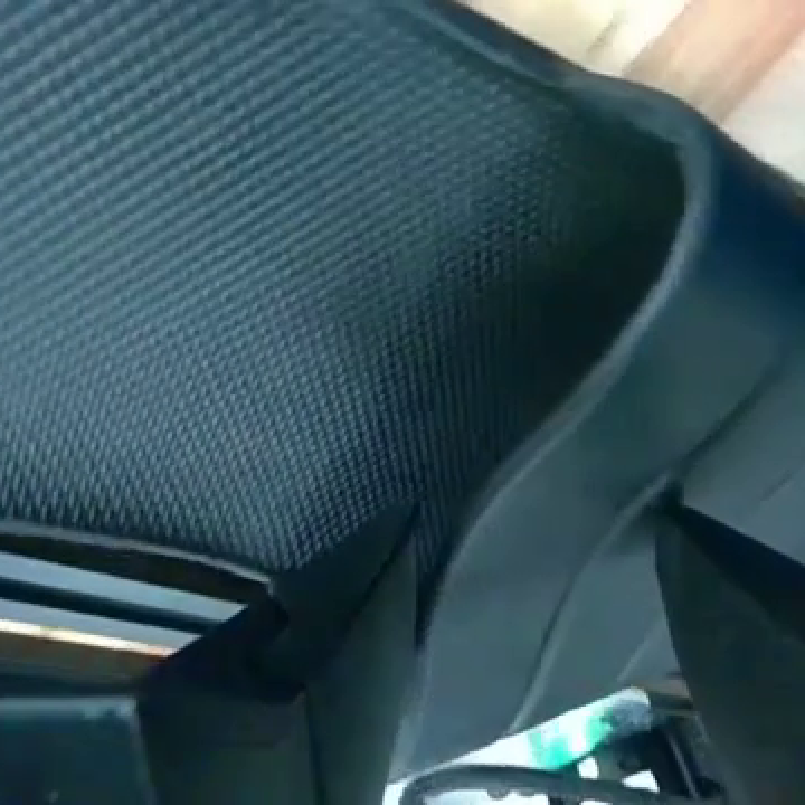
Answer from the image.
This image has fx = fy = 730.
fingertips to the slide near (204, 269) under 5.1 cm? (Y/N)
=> N.
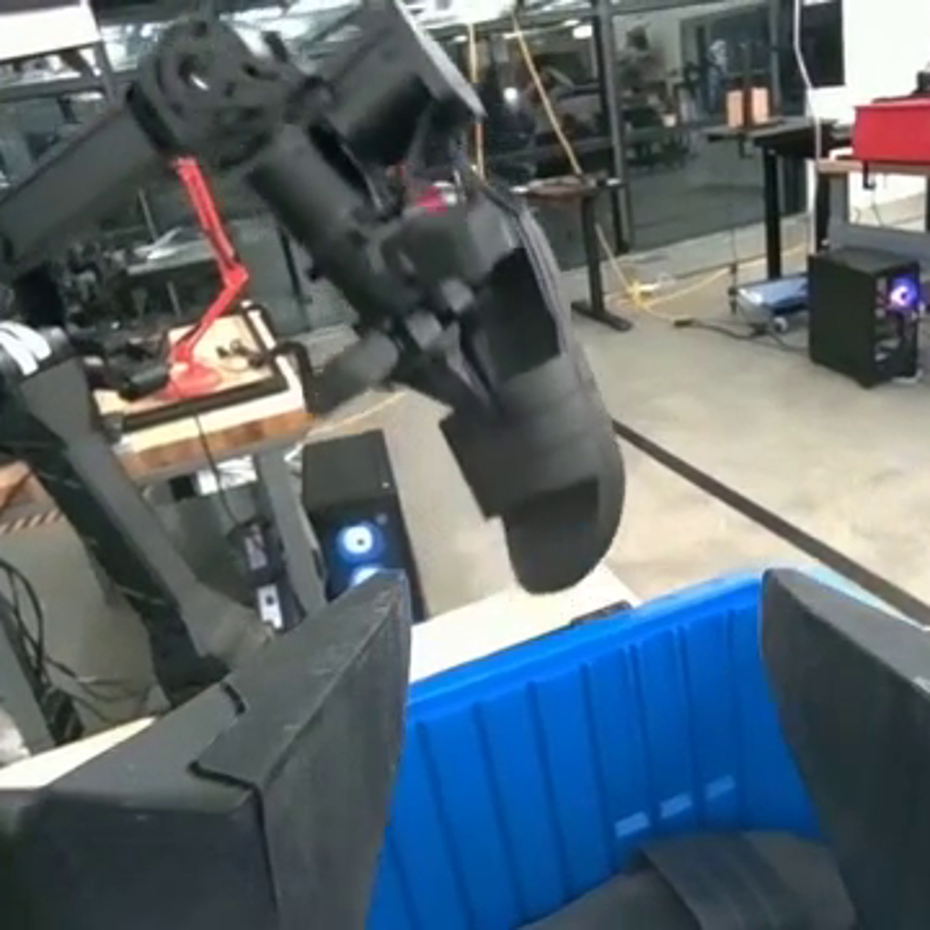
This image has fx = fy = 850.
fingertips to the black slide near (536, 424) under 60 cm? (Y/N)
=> Y.
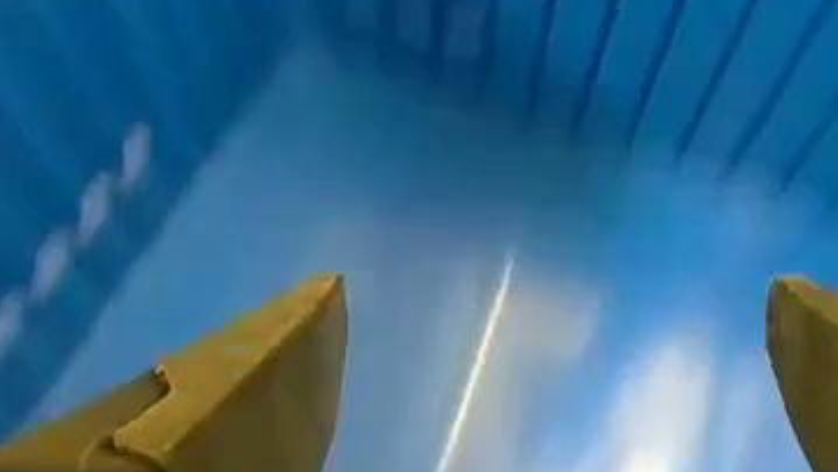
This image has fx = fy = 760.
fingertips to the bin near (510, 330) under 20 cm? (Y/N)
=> N.
